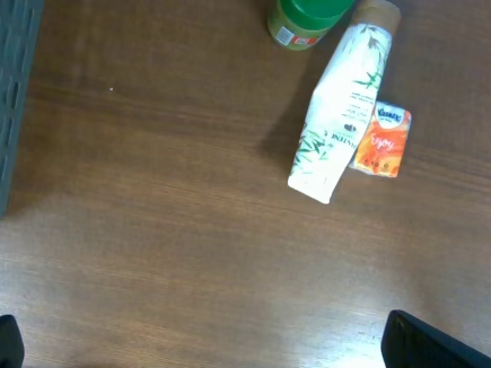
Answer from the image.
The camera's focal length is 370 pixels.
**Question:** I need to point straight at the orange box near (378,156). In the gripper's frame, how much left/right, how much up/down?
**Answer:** 18.9 cm right and 5.7 cm down

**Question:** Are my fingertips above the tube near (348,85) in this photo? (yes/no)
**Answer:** No

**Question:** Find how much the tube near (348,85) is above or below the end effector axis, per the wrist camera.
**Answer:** 1.5 cm up

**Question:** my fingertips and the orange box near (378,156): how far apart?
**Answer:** Roughly 36.9 cm

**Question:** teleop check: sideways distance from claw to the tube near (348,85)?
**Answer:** 15.0 cm right

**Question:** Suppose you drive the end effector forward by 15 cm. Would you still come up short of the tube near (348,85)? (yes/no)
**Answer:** Yes

